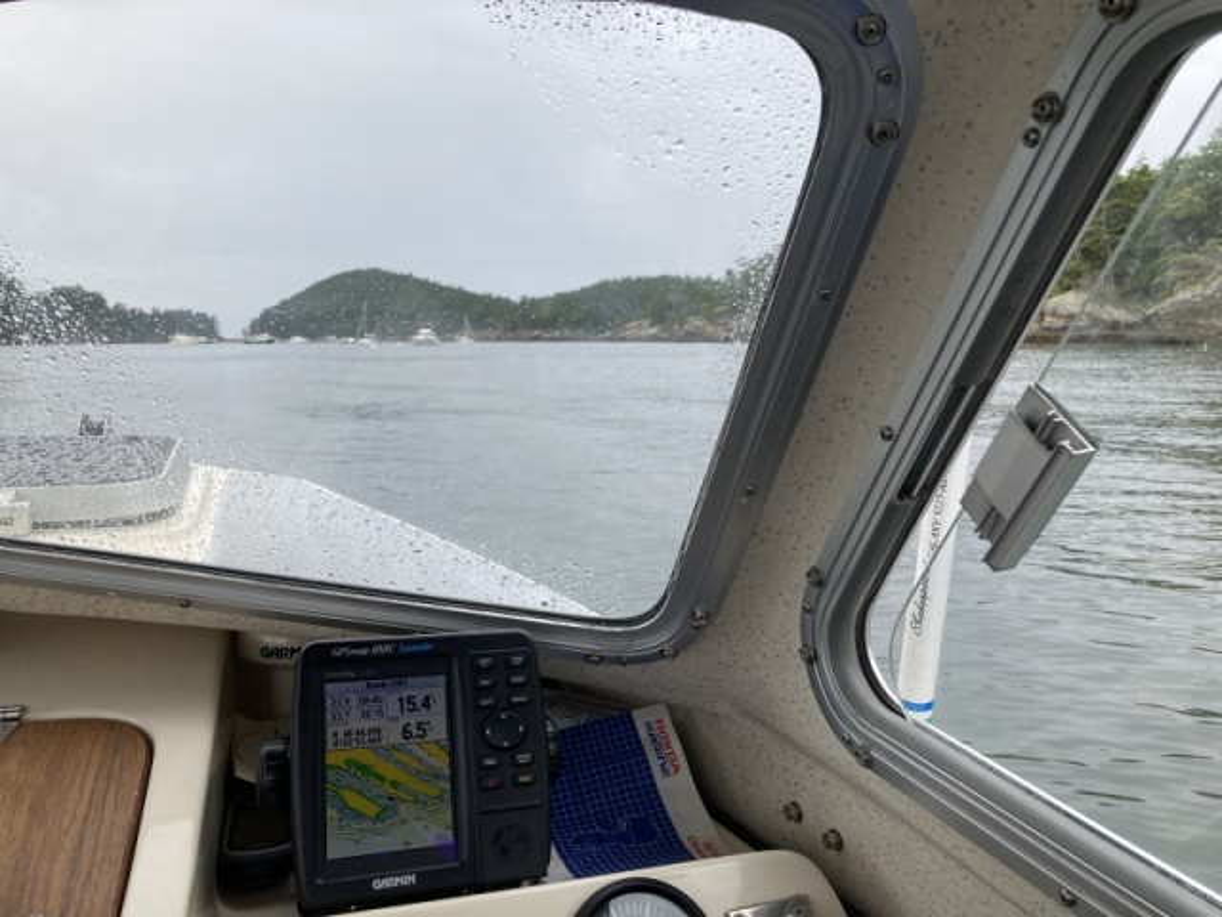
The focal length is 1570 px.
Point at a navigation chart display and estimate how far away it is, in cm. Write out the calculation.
Position in the image: (388, 767)
Edge pixels: (386, 853), (390, 679)
Apparent size = sqrt((390 - 386)^2 + (853 - 679)^2) = 174 px
Actual size: about 10.0 cm
Distance = focal length * actual size / apparent size = 1570 * 10.0 / 174 = 90.2 cm
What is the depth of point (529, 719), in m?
0.93
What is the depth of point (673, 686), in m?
1.03
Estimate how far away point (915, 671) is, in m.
0.88
